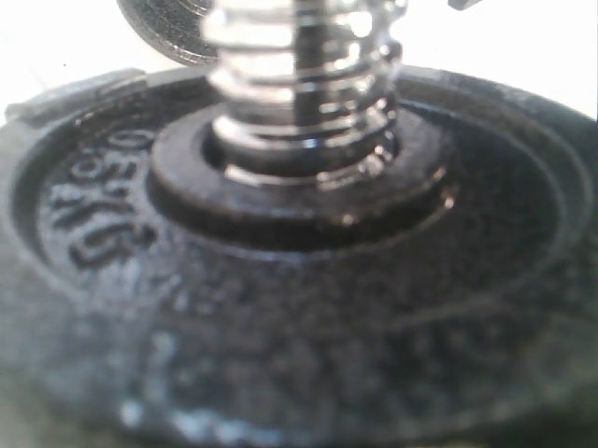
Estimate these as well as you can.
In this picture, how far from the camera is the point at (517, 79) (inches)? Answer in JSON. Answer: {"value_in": 11.5}
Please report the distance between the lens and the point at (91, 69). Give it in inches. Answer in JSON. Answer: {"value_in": 8.9}
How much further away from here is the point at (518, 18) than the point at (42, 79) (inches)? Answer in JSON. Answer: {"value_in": 3.1}
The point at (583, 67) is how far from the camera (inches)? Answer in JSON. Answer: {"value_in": 12.1}
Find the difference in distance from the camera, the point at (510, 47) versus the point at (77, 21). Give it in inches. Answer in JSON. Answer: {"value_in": 2.5}
